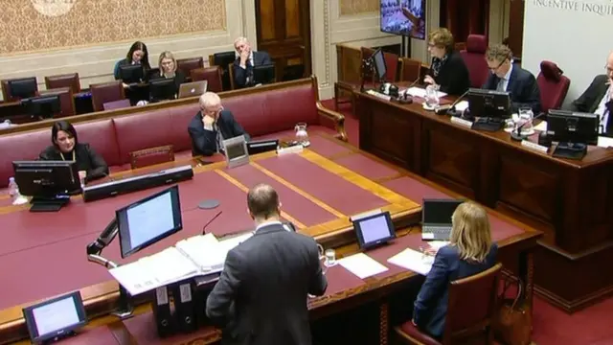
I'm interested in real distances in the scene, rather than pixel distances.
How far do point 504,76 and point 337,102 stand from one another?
3909 millimetres

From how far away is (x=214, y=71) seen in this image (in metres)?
8.80

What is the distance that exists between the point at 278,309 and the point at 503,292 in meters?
1.68

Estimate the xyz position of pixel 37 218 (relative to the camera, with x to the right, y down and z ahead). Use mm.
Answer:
(-1654, 280, 4875)

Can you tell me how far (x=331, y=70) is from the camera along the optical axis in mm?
10922

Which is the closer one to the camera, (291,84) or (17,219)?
(17,219)

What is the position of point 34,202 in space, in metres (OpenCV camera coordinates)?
(-1.74, 0.19, 5.07)

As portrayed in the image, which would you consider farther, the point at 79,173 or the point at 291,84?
the point at 291,84

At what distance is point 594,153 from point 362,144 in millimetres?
2714

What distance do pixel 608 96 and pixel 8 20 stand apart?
21.0ft

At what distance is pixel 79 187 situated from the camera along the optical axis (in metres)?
5.09

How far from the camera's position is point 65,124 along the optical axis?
18.8 ft

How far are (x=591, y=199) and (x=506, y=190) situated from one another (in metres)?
0.68

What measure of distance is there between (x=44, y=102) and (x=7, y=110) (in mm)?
750

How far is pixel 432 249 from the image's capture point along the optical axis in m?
4.25

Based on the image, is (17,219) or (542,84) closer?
(17,219)

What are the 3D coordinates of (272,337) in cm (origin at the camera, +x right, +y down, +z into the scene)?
(-14, 68, 324)

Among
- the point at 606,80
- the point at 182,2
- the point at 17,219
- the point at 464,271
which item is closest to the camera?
the point at 464,271

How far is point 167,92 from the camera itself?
24.8 feet

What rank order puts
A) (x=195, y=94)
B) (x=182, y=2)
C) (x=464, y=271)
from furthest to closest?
(x=182, y=2)
(x=195, y=94)
(x=464, y=271)

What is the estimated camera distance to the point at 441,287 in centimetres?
367

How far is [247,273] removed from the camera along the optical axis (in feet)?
10.2

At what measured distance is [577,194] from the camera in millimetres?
4902
